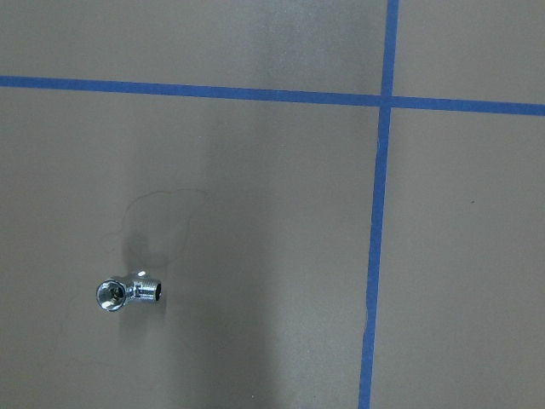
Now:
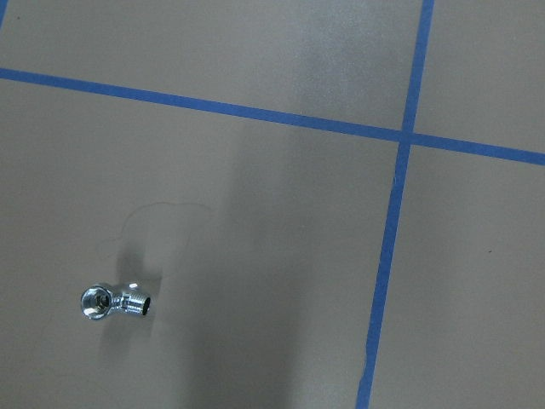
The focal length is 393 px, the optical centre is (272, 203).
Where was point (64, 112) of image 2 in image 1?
[45, 112]
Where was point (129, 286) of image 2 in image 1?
[138, 275]
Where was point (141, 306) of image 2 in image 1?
[154, 292]
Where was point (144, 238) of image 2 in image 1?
[145, 228]
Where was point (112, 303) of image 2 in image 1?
[126, 294]
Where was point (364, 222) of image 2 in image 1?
[354, 188]
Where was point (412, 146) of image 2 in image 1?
[392, 109]
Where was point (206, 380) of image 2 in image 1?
[223, 351]
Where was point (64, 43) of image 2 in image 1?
[32, 40]
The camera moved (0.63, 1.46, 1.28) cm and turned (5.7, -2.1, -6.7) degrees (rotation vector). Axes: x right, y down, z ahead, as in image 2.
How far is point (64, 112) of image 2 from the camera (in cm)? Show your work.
In image 1: (45, 112)
Lens distortion: small
Without the rotation = (45, 112) rotated by (-5.7, 2.1, 6.7) degrees = (78, 130)
Disparity in y = 130 - 112 = 18 px
Pixels from centre = 130 - 203 = -73 px
Depth = (focal length * move down - pixels from centre * move ahead) / disparity = (393 * 1.46 - (-73) * 1.28) / 18 = (573.78 - (-93.44)) / 18 = 667.22 / 18 = 37.1 cm
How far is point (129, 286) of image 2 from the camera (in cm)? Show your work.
In image 1: (138, 275)
Lens distortion: small
Without the rotation = (138, 275) rotated by (-5.7, 2.1, 6.7) degrees = (141, 299)
Disparity in y = 299 - 286 = 13 px
Pixels from centre = 299 - 203 = 96 px
Depth = (focal length * move down - pixels from centre * move ahead) / disparity = (393 * 1.46 - 96 * 1.28) / 13 = (573.78 - 122.88) / 13 = 450.9 / 13 = 34.7 cm
